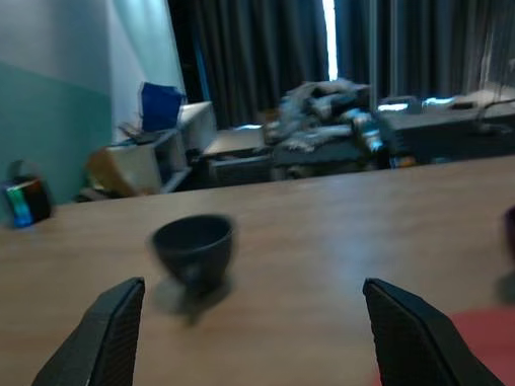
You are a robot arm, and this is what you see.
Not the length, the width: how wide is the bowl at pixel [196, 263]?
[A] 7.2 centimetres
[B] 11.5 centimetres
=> [A]
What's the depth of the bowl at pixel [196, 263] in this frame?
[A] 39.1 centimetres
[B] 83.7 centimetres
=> [A]
